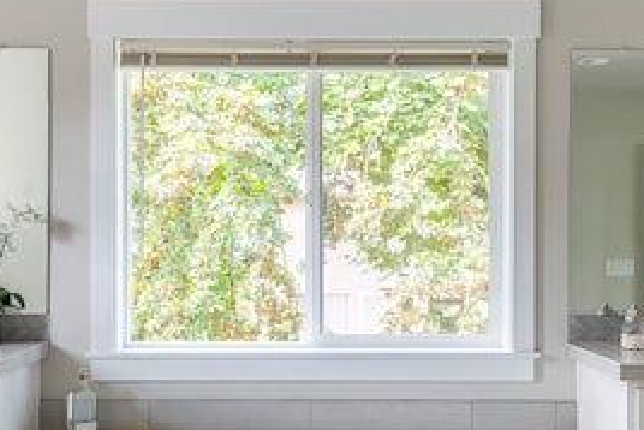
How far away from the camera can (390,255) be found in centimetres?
355

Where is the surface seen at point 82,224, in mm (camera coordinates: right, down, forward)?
(-847, 36, 3447)

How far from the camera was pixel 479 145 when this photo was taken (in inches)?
140

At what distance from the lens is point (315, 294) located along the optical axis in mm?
3524

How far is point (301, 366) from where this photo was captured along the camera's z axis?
3.42 meters

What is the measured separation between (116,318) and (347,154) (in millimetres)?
1014

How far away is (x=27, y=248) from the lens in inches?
135

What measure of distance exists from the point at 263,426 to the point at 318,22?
56.4 inches

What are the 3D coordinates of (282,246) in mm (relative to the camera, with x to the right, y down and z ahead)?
(-144, 116, 3546)

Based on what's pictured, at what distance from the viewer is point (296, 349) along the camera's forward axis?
11.5 feet

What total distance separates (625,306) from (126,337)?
70.7 inches

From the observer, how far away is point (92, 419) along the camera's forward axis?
3.30 metres

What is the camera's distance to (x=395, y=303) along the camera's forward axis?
355 centimetres

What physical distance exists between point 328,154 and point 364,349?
716mm

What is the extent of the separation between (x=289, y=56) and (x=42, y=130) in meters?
0.91

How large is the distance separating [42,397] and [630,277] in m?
2.14

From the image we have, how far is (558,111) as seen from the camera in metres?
3.49

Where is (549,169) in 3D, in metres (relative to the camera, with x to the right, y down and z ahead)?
(0.81, -0.16, 3.48)
